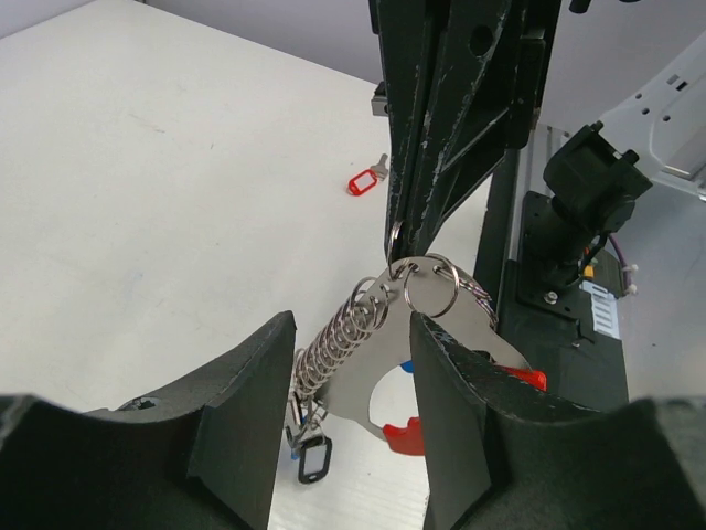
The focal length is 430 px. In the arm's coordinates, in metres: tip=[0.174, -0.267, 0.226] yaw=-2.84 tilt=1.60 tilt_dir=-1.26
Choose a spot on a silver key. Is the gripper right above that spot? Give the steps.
Silver key: pixel (381, 171)
Where the gripper would land: (299, 485)
Gap right in the picture ≈ 0.072 m
Gap up in the picture ≈ 0.376 m
Picture right, in the arm's axes = (cos(yaw), sin(yaw)) = (cos(-2.84), sin(-2.84)) = (-0.955, -0.297)
Picture up, in the arm's axes = (-sin(yaw), cos(yaw)) = (0.297, -0.955)
Move = gap right × picture right + gap up × picture up = 0.072 × (-0.955, -0.297) + 0.376 × (0.297, -0.955) = (0.043, -0.380) m
Target = tip + move = (0.174, -0.267) + (0.043, -0.380) = (0.217, -0.647) m
Distance to move = √(0.043² + (-0.380)²) = 0.382 m
Lined up (within 0.02 m)? 0.382 ≥ 0.02, so no
